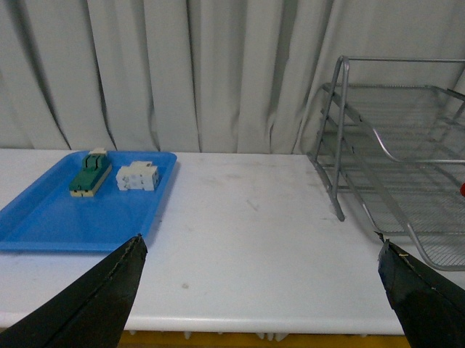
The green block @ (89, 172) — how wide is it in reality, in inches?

Roughly 2.0 inches.

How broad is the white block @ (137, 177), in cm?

Roughly 8.2 centimetres.

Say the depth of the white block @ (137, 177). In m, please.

Roughly 0.581 metres.

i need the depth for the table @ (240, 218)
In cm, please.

Roughly 53.1 centimetres.

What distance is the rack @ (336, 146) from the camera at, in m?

Roughly 0.538 metres.

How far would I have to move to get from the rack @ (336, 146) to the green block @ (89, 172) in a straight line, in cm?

Roughly 49.5 centimetres.

